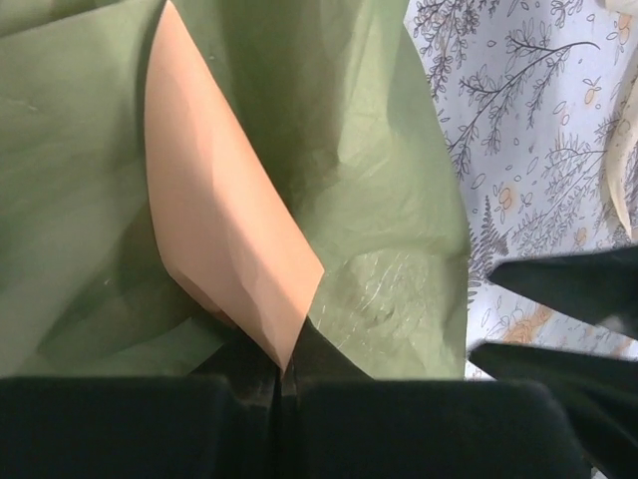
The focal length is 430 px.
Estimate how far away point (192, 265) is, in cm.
11.2
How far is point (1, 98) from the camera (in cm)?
9.1
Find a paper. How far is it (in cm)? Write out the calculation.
Position in the image: (238, 256)
Opposite edges: (154, 226), (261, 166)
Span in pixels = sqrt((261 - 154)^2 + (226 - 166)^2) = 123 px
Real span: about 3.2 cm
Distance from the camera = focal length * real span / span in pixels = 430 * 3.2 / 123 = 11.2 cm
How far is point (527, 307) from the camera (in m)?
0.277
